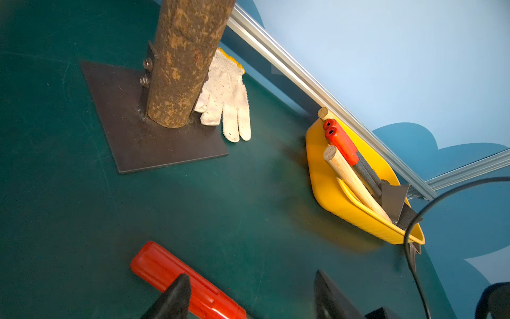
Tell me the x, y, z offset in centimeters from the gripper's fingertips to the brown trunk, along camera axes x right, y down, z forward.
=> (-4.7, -16.2, 4.6)
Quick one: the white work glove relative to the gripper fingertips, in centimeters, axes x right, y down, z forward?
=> (-5.0, -17.8, 22.5)
